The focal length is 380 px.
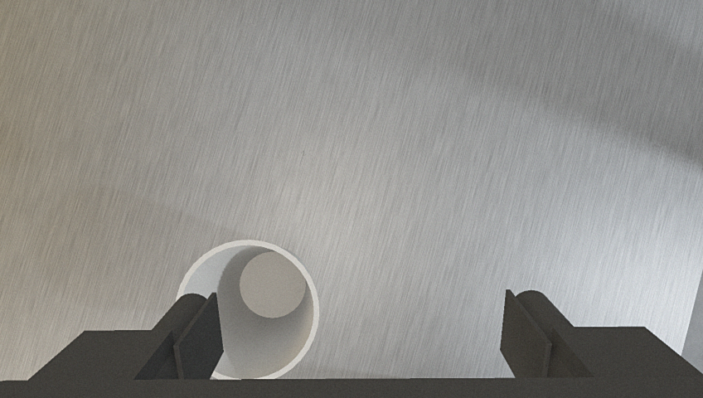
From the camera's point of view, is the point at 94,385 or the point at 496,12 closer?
the point at 94,385

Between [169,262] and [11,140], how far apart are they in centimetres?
15.3

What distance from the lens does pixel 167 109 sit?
29.8cm

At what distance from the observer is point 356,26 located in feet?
0.995

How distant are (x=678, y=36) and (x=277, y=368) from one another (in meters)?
0.392

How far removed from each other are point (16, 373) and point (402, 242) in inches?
12.14

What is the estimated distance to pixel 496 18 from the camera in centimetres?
30.6

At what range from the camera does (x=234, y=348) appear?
239 millimetres

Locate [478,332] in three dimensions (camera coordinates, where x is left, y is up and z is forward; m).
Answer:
(-0.099, -0.104, 0.298)

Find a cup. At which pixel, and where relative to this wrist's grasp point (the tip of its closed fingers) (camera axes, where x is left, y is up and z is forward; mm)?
[257,307], offset (74, -43, 169)

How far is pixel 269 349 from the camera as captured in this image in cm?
24.3

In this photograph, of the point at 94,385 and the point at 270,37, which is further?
the point at 270,37

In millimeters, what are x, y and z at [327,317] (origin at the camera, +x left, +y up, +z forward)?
(18, -91, 296)

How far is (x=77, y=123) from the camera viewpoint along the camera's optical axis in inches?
11.65

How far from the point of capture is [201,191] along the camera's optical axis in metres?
0.296

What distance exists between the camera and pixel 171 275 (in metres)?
0.294

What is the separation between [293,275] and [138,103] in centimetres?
18.0
